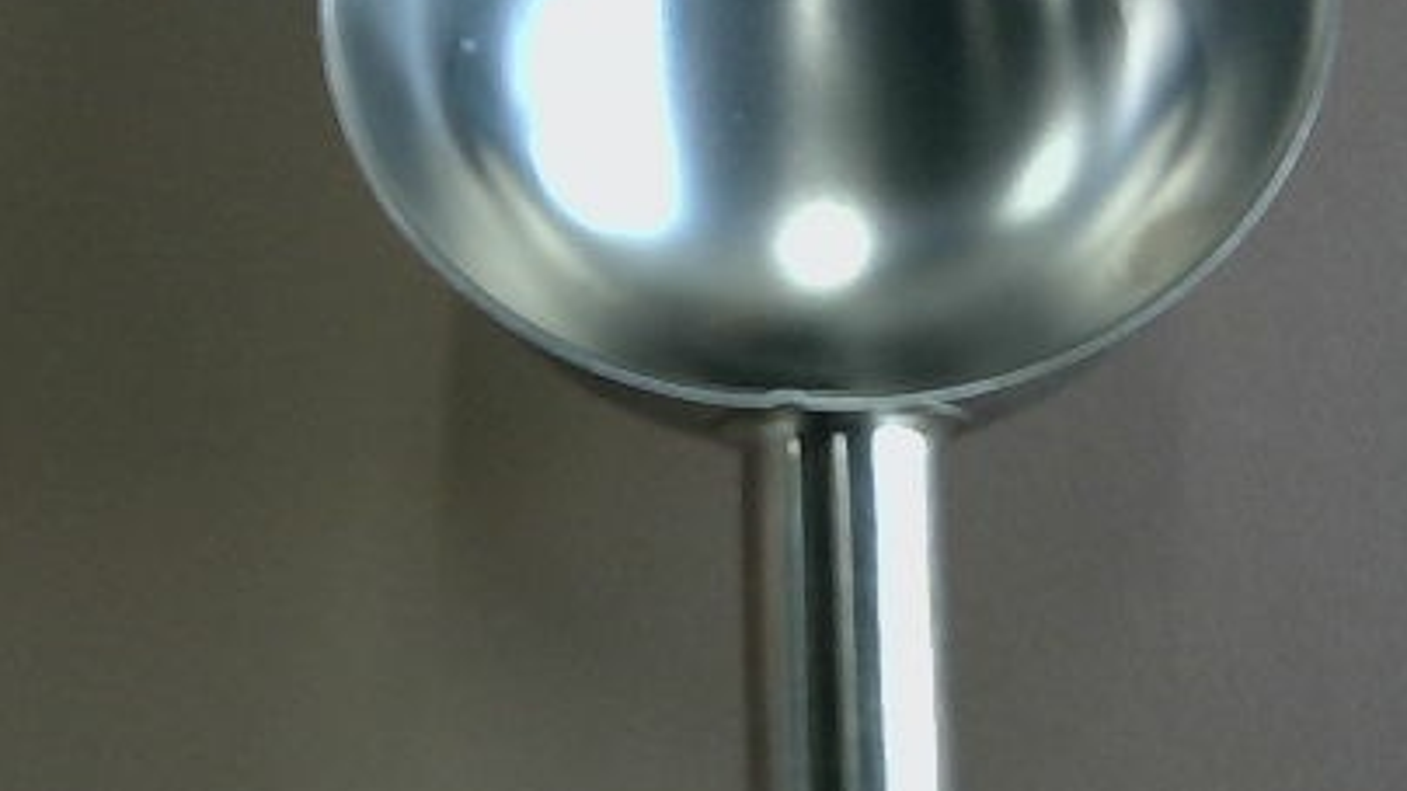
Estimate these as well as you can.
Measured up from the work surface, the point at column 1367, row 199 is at 0.000 m.
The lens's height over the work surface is 0.204 m.
